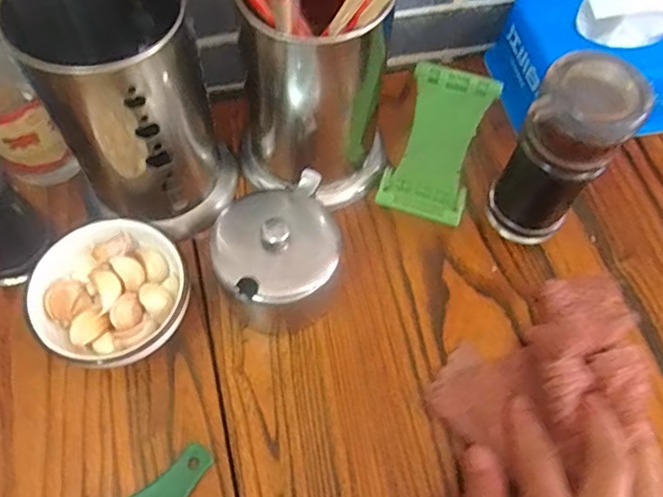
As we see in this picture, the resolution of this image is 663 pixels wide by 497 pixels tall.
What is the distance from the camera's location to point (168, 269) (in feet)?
1.24

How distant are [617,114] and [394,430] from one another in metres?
0.23

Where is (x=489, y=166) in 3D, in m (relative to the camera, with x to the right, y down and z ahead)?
(0.132, -0.069, 0.468)

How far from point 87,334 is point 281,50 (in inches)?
8.59

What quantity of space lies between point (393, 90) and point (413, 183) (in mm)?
113

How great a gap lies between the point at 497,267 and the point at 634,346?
104 mm

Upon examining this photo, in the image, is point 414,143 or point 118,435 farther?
point 414,143

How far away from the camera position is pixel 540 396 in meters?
0.35

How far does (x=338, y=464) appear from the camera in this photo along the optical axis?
13.86 inches

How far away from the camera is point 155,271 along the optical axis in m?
0.38

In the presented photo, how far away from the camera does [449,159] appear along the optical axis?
0.42 metres

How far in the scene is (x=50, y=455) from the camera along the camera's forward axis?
34.9 centimetres

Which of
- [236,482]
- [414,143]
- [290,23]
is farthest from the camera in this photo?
[414,143]

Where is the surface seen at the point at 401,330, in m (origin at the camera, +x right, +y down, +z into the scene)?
(0.049, 0.058, 0.396)

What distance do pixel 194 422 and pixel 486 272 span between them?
0.23 m

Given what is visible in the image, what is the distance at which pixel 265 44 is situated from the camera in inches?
13.05

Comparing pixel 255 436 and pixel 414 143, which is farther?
pixel 414 143

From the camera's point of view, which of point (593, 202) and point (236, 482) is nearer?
point (236, 482)

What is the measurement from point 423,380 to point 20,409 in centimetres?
26.4

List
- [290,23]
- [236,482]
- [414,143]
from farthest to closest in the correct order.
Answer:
[414,143] → [236,482] → [290,23]

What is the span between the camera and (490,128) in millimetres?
476

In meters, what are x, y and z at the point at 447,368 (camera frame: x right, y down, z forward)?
(0.079, 0.082, 0.380)

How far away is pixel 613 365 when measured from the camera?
35.7 centimetres
